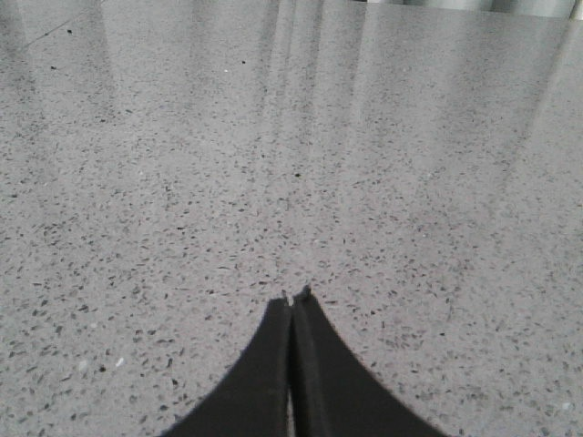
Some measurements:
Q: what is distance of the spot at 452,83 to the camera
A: 37.0 cm.
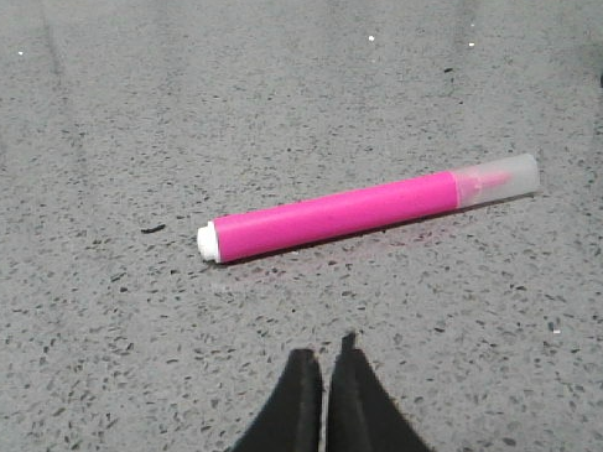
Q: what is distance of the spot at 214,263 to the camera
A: 22.0 cm.
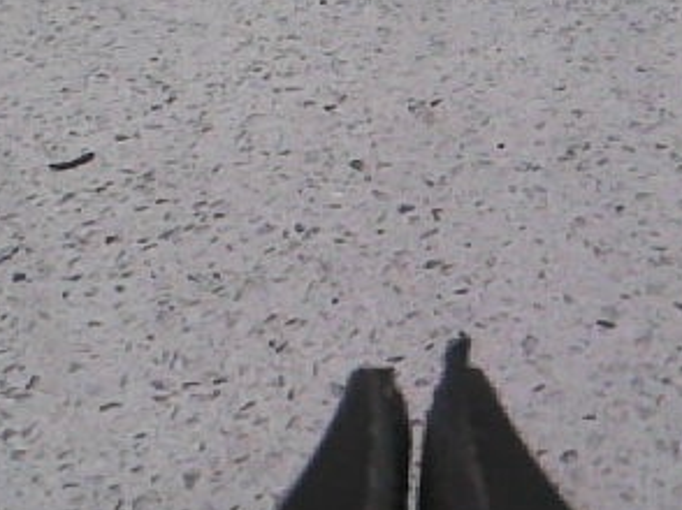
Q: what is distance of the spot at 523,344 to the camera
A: 18.5 cm.
